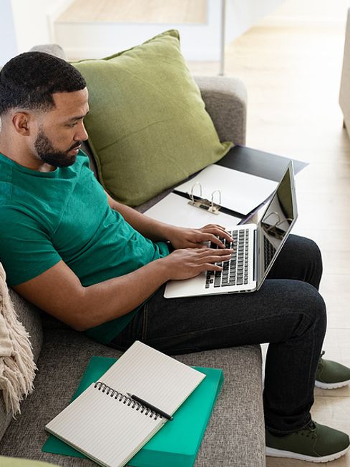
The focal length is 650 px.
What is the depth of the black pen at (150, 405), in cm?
133.5
